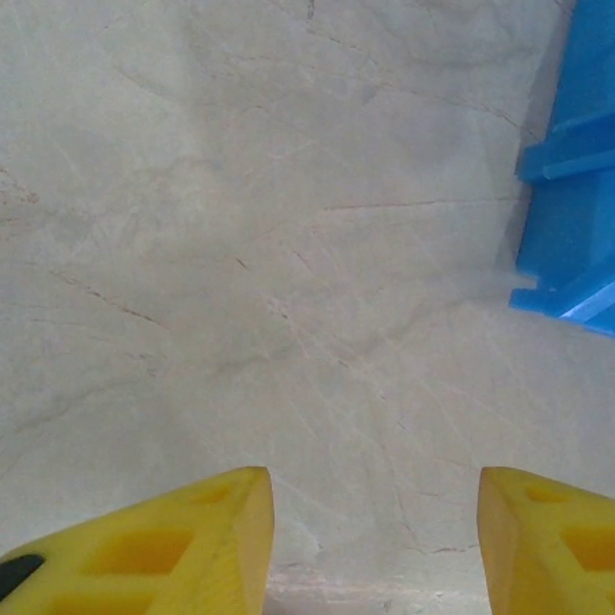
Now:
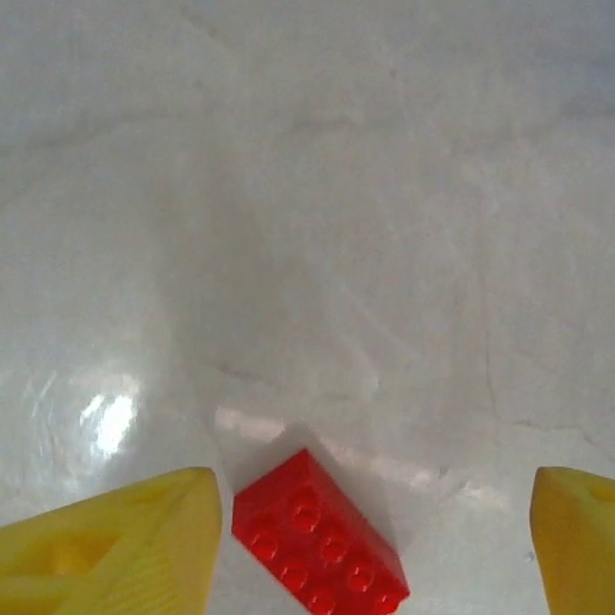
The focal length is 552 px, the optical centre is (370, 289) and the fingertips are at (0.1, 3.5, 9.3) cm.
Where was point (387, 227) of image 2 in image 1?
[302, 426]
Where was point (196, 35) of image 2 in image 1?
[136, 321]
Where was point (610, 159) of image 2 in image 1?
[457, 337]
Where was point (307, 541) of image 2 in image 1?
out of view
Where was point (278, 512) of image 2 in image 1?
out of view
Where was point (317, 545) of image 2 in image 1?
out of view
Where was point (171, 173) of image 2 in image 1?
[129, 423]
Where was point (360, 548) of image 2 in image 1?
out of view
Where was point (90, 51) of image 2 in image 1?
[58, 350]
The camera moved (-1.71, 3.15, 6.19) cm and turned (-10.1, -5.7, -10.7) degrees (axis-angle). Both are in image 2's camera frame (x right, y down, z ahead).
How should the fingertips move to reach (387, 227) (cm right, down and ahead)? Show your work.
In image 1: (302, 426)
Lens distortion: small
With the camera's turn undone = (302, 426) rotated by (10.1, 5.7, 10.7) degrees = (344, 316)
Disparity in y = 316 − 227 = 89 px
Pixels from centre = 316 − 289 = 27 px
Depth = (focal length × move down − pixels from centre × move ahead) ÷ disparity = (552 × 3.15 − 27 × 6.19) ÷ 89 = (1738.8 − 167.13) ÷ 89 = 1571.67 ÷ 89 = 17.7 cm
Right of the camera = (x − centre x) × depth ÷ focal length = (387 − 370) × 17.7 ÷ 552 = 0.5 cm
Down from the camera = (y − centre y) × depth ÷ focal length = (227 − 289) × 17.7 ÷ 552 = -2.0 cm
Offset = (right, down, depth) − fingertips = (0.5, -2.0, 17.7) − (0.1, 3.5, 9.3) = (0.4, -5.5, 8.4) cm
Between the fingers? no
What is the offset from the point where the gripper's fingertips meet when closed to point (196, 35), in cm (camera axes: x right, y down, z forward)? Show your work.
In image 1: (136, 321)
Lens distortion: small
With the camera's turn undone = (136, 321) rotated by (10.1, 5.7, 10.7) degrees = (203, 186)
Disparity in y = 186 − 35 = 151 px
Pixels from centre = 186 − 289 = -103 px
Depth = (focal length × move down − pixels from centre × move ahead) ÷ disparity = (552 × 3.15 − (-103) × 6.19) ÷ 151 = (1738.8 − (-637.57)) ÷ 151 = 2376.37 ÷ 151 = 15.7 cm
Right of the camera = (x − centre x) × depth ÷ focal length = (196 − 370) × 15.7 ÷ 552 = -4.9 cm
Down from the camera = (y − centre y) × depth ÷ focal length = (35 − 289) × 15.7 ÷ 552 = -7.2 cm
Offset = (right, down, depth) − fingertips = (-4.9, -7.2, 15.7) − (0.1, 3.5, 9.3) = (-5.0, -10.7, 6.4) cm
Between the fingers? no
